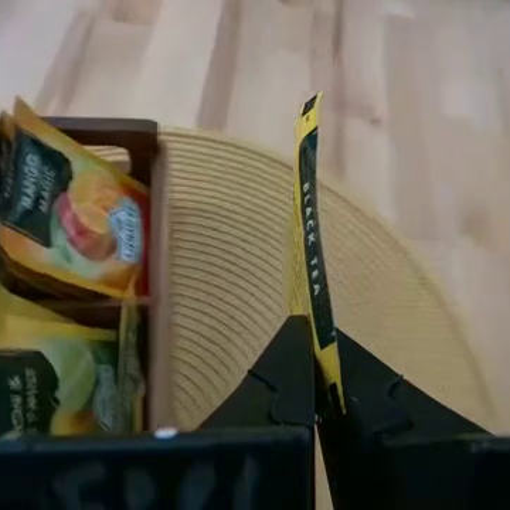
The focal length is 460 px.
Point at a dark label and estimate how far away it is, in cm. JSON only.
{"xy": [36, 183], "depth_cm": 16.9}
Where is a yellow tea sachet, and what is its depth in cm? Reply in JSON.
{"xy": [70, 228], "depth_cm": 17.6}
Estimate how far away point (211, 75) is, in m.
0.32
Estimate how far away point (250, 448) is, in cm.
3.6
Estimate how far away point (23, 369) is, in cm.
14.8
